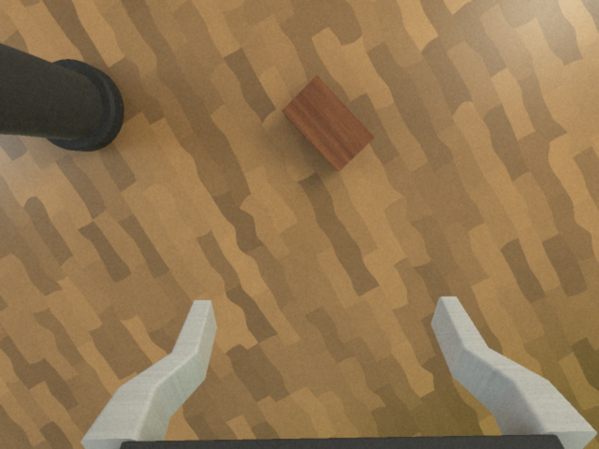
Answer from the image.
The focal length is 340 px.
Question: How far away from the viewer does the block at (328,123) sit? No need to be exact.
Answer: approx. 33 centimeters

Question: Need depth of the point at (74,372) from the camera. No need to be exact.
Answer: approx. 42 centimeters

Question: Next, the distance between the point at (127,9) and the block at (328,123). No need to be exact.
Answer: approx. 24 centimeters

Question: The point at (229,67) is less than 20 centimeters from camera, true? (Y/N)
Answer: N

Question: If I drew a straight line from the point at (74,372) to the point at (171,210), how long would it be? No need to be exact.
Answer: approx. 24 centimeters

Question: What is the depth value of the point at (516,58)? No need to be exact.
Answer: approx. 34 centimeters

